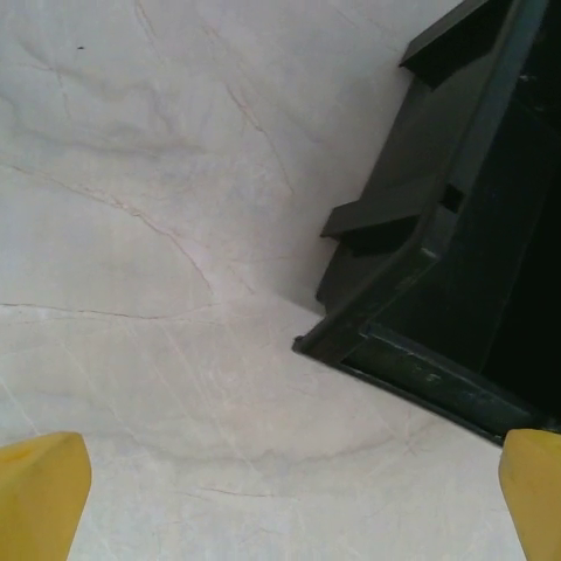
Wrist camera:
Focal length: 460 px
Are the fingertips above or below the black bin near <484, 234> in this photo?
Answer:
below
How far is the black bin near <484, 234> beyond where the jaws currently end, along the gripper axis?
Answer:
14.7 cm
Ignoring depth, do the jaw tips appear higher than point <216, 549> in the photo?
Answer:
yes
